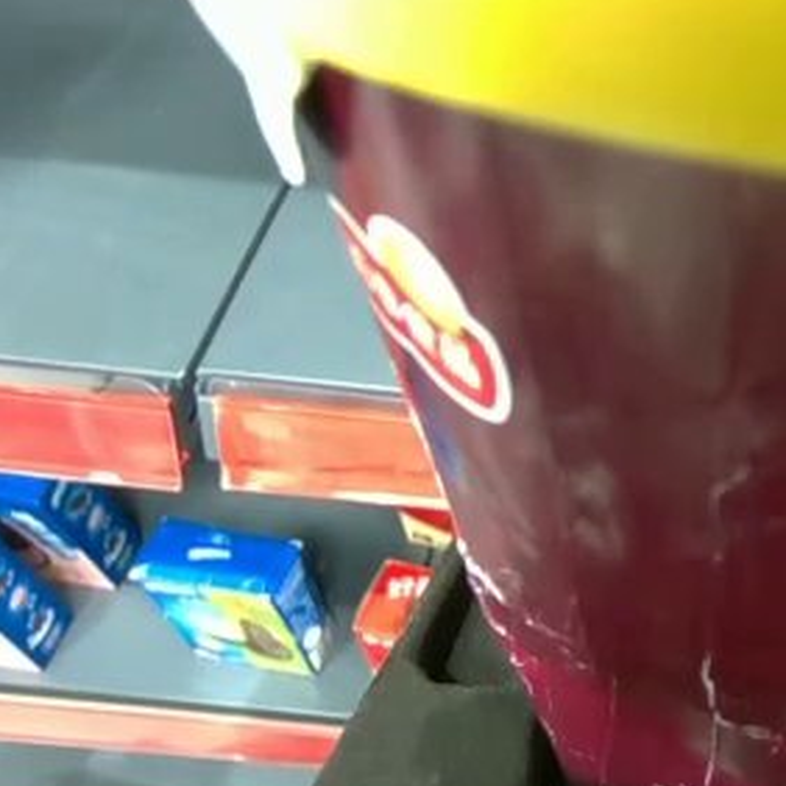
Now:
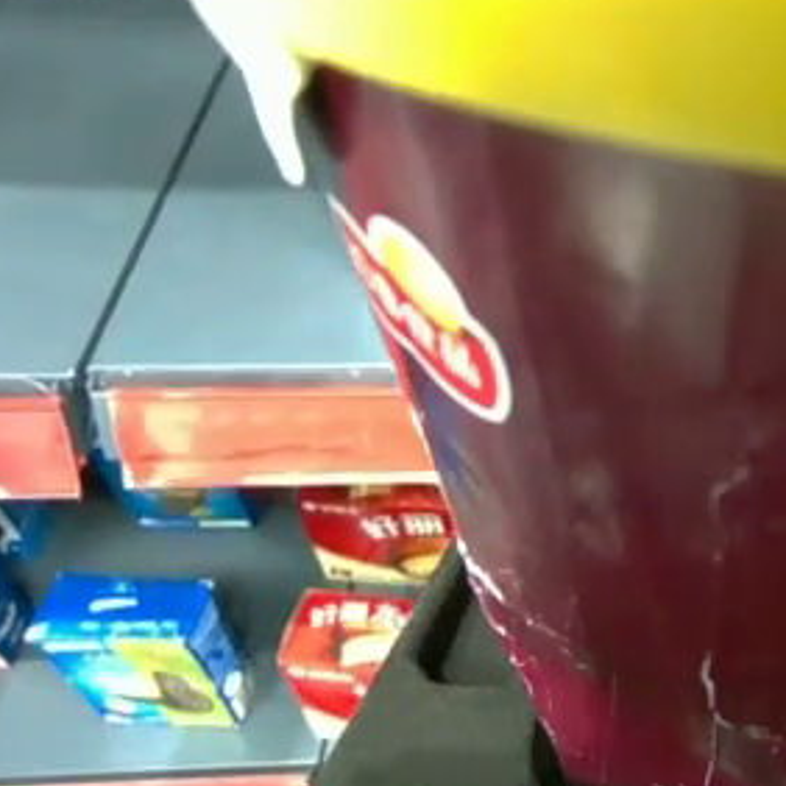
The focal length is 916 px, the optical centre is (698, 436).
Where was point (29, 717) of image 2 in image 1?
[129, 641]
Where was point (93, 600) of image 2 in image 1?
[192, 547]
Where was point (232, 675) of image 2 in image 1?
[312, 630]
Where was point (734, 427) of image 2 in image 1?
on the gripper
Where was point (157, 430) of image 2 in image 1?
[256, 438]
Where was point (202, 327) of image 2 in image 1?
[305, 336]
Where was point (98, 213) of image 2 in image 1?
[220, 206]
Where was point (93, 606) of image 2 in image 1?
[191, 553]
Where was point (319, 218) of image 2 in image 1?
hidden
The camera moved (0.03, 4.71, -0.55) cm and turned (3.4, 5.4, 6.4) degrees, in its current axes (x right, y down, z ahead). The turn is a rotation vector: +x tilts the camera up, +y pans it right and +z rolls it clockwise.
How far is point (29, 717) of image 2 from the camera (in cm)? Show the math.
Match in image 1: (129, 641)
Lens distortion: small
Corrected for the turn = (129, 641) rotated by (-3.4, -5.4, -6.4) degrees = (22, 788)
Shift in y = 788 - 717 = 71 px
Pixels from centre = 788 - 436 = 352 px
Depth = (focal length · move down - pixels from centre · move ahead) / shift = (916 · 4.71 - 352 · (-0.55)) / 71 = (4314.36 - (-193.6)) / 71 = 4507.96 / 71 = 63.5 cm
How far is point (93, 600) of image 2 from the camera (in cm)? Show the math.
Match in image 1: (192, 547)
Lens distortion: small
Corrected for the turn = (192, 547) rotated by (-3.4, -5.4, -6.4) degrees = (87, 676)
Shift in y = 676 - 600 = 76 px
Pixels from centre = 676 - 436 = 240 px
Depth = (focal length · move down - pixels from centre · move ahead) / shift = (916 · 4.71 - 240 · (-0.55)) / 76 = (4314.36 - (-132)) / 76 = 4446.36 / 76 = 58.5 cm
